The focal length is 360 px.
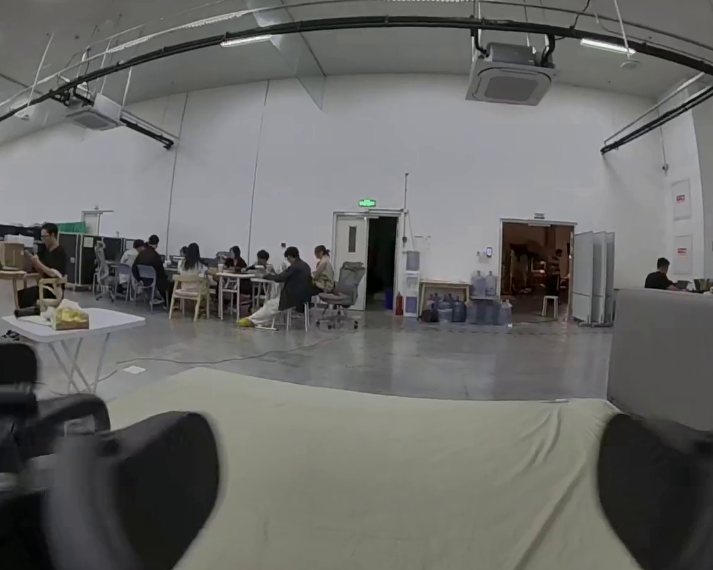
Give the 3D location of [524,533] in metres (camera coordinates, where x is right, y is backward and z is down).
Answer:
(0.338, -0.608, 0.558)

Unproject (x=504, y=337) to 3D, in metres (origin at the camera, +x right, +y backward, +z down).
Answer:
(2.238, -5.159, 0.844)

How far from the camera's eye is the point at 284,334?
16.436 ft

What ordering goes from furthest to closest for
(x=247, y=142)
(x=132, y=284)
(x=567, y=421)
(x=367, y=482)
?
(x=247, y=142) → (x=132, y=284) → (x=567, y=421) → (x=367, y=482)

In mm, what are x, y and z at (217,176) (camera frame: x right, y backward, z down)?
(-3433, -8043, -2534)

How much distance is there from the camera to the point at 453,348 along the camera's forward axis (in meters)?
4.595

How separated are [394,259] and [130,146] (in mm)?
8338

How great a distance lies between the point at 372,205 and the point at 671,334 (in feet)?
22.175

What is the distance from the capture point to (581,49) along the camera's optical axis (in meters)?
4.773

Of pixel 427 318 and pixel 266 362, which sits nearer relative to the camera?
pixel 266 362

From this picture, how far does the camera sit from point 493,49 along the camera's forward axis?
3249mm

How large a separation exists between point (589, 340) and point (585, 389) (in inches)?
94.54

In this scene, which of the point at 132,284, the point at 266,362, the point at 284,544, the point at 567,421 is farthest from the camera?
the point at 132,284

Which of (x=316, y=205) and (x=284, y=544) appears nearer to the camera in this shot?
(x=284, y=544)

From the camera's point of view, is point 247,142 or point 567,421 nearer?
point 567,421

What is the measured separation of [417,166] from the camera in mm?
7088

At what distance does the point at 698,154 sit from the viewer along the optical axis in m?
4.561

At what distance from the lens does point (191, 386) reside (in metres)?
1.471

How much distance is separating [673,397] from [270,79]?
9.167 m

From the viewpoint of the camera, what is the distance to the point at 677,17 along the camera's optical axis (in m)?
2.851

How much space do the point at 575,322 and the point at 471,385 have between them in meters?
4.432

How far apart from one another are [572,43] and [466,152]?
3148 millimetres

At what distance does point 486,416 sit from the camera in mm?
1267
